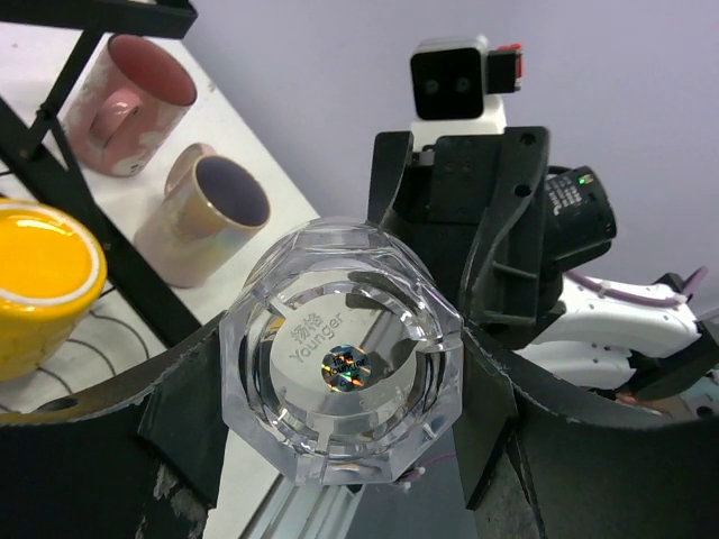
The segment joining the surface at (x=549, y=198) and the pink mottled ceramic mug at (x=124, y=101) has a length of 36.2 cm.
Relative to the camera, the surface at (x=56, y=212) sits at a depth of 27.6 cm.
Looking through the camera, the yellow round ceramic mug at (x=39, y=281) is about 24.7 cm away.
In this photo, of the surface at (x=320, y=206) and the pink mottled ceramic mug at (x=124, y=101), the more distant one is the surface at (x=320, y=206).
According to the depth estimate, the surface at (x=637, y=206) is 64.8 cm from the camera.
